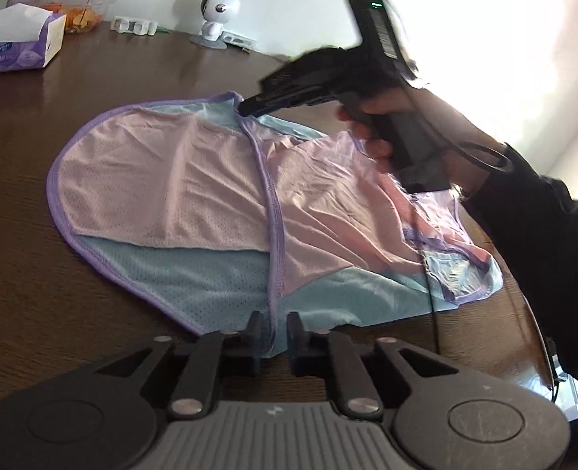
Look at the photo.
more remote of pixel (36, 190) and pixel (372, 354) ... Pixel (36, 190).
more remote of pixel (93, 335) and pixel (250, 213) ... Pixel (250, 213).
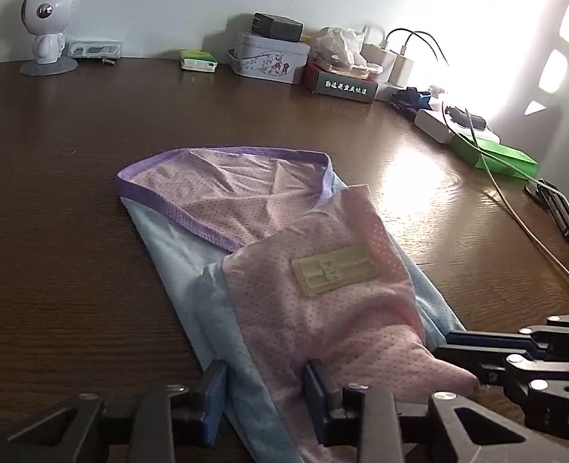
more remote of pixel (36, 455) and pixel (536, 345) ... Pixel (536, 345).
more remote of pixel (415, 386) and pixel (248, 178) ... Pixel (248, 178).
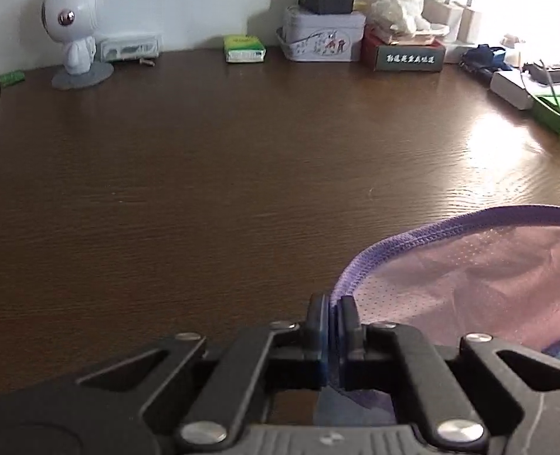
more remote of pixel (43, 35) and pixel (522, 20) ... Pixel (522, 20).
more remote of pixel (443, 197) and pixel (42, 131) ... Pixel (42, 131).
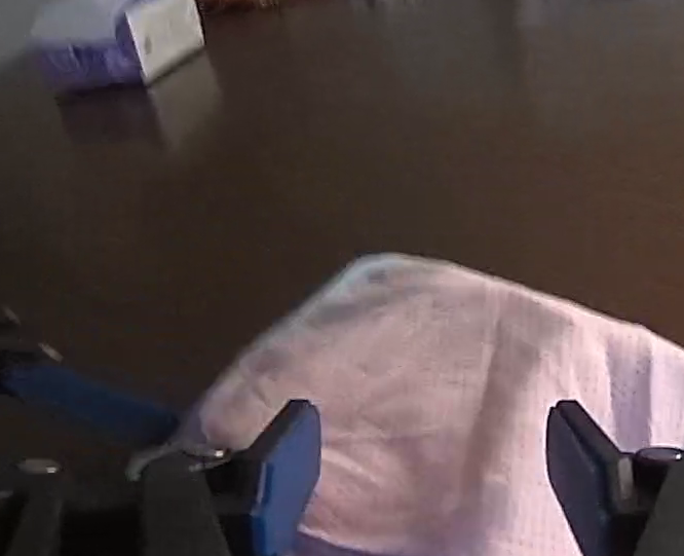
more remote of pixel (143, 337) and pixel (391, 16) ... Pixel (391, 16).
more remote of pixel (200, 533) and pixel (128, 106) ... Pixel (128, 106).
